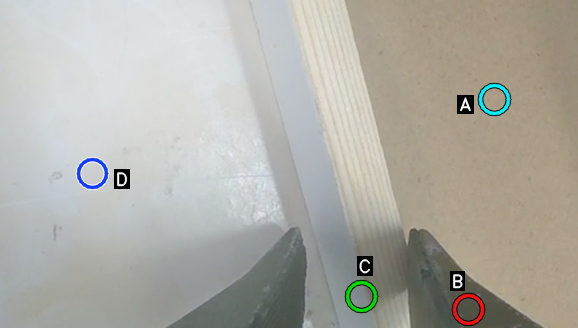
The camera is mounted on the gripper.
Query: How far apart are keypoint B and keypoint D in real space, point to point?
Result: Around 0.088 m.
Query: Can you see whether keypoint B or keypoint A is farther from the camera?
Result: That would be keypoint A.
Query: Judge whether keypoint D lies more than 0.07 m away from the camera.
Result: yep
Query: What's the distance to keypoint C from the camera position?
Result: Looks like 0.146 m.
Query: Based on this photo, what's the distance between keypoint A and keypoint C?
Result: Somewhere around 0.077 m.
